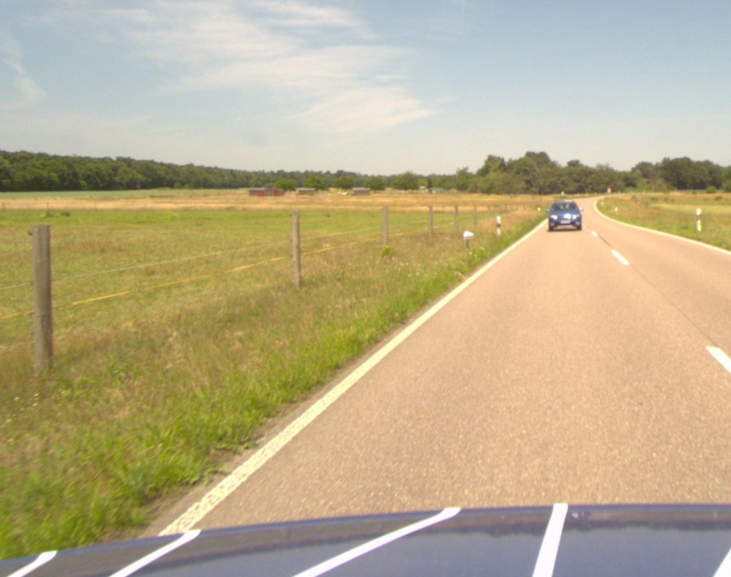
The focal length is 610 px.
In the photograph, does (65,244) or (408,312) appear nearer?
(408,312)

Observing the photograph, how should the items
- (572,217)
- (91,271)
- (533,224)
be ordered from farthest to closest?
(533,224) > (572,217) > (91,271)

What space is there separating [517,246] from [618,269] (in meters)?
8.44

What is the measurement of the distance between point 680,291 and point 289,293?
21.6ft

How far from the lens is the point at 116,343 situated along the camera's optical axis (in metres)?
8.71

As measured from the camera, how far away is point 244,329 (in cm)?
865

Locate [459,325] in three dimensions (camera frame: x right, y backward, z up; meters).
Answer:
(1.30, -8.34, -0.51)

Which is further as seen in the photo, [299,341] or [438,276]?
[438,276]

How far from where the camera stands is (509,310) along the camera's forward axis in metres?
9.07

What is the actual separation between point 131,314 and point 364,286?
341 centimetres

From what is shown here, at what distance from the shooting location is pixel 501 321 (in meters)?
8.32

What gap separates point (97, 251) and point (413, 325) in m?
14.6

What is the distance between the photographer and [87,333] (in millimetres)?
9400

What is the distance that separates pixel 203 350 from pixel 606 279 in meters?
7.35

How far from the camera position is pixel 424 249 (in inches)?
742

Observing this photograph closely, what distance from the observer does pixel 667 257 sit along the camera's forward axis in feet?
49.2

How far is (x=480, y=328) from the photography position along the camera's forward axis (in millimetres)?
7989

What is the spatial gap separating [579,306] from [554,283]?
2667mm

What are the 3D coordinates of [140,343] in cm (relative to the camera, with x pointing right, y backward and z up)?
(-230, -818, -54)

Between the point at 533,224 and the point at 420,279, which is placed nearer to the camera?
the point at 420,279

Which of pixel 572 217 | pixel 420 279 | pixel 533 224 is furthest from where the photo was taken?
pixel 533 224

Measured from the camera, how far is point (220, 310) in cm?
1050

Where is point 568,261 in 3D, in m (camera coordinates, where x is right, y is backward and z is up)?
(5.29, -15.41, 0.60)
